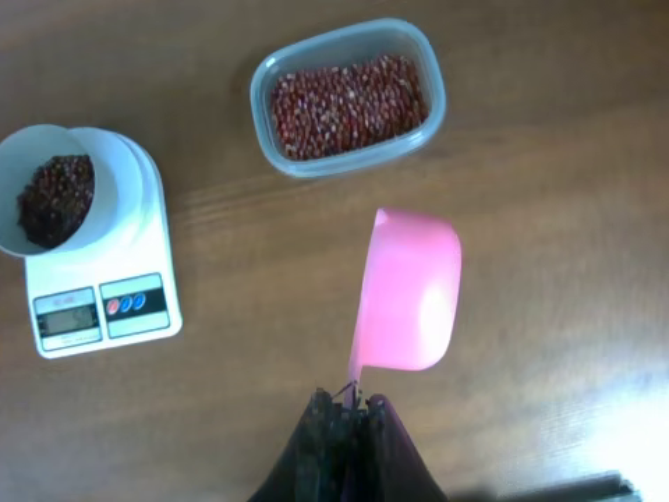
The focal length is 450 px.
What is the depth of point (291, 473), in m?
0.063
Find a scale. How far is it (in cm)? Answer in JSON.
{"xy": [103, 304], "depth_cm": 44.6}
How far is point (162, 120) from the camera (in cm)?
48.6
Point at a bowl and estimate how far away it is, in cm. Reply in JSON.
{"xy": [354, 43], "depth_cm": 39.5}
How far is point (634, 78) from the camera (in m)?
0.421
